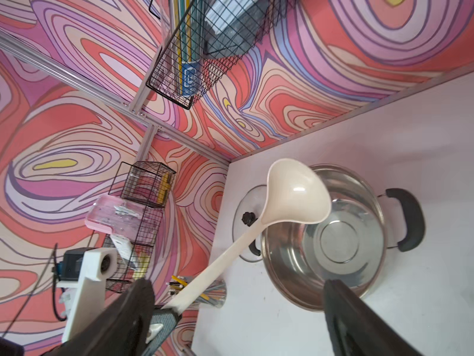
For the fingertips to be even with the cream plastic ladle, the arm must advance 6.6 inches.
Relative to the end effector, the round steel pot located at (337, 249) falls on the right.
The approach depth from the fingertips to the round steel pot is about 11.0 inches.
The cream plastic ladle lies to the gripper's right.
